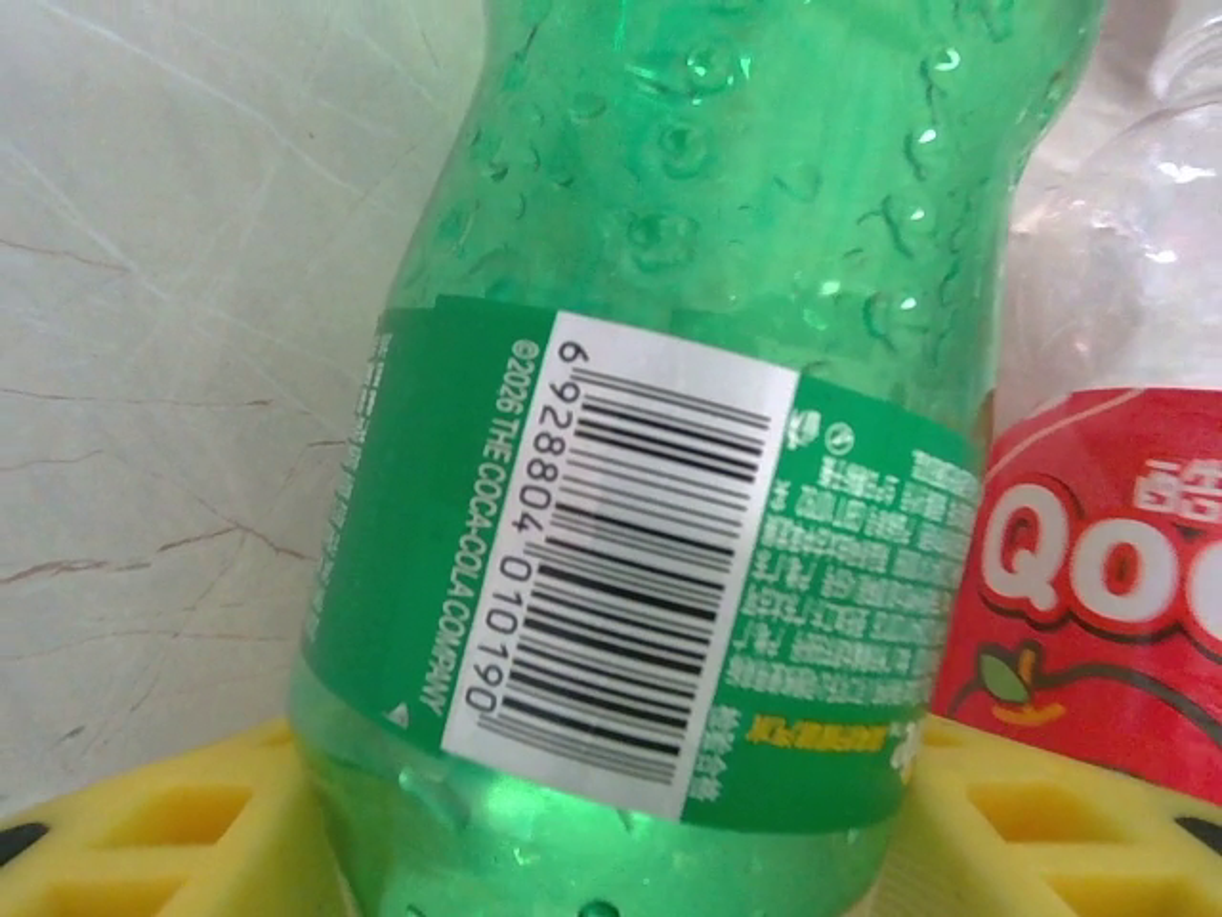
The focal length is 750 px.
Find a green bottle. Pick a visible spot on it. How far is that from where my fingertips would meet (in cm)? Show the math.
Where the fingertips would meet: at (606, 744), depth ≈ 9.3 cm
Green bottle: at (726, 287), depth ≈ 5.3 cm
Ahead = object depth − fingertip depth = 5.3 − 9.3 = -4.0 cm
Right of the fingertips ≈ 0.8 cm
Down from the fingertips ≈ -4.7 cm
Total distance = √(ahead² + right² + down²) = √((-4.0)² + 0.8² + (-4.7)²) = 6.2 cm
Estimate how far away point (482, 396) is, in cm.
5.4
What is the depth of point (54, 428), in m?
0.095
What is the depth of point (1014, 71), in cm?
6.2
